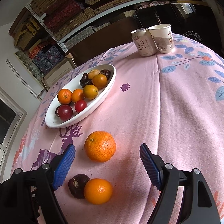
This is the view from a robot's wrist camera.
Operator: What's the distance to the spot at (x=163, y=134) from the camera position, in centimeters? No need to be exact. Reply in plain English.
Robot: In camera coordinates, the spot at (x=163, y=134) has a depth of 13 centimeters.
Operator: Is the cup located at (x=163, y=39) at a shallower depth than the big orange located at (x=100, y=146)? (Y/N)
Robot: N
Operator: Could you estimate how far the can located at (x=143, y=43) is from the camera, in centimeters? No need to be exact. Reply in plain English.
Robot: Measured from the camera, the can located at (x=143, y=43) is 26 centimeters away.
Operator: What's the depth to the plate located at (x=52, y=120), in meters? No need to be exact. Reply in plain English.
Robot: From where the picture was taken, the plate located at (x=52, y=120) is about 0.28 meters away.
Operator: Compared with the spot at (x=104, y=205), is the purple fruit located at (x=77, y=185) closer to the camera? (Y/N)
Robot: N
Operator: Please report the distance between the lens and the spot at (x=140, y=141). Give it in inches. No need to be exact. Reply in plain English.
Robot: In this image, the depth of the spot at (x=140, y=141) is roughly 6 inches.
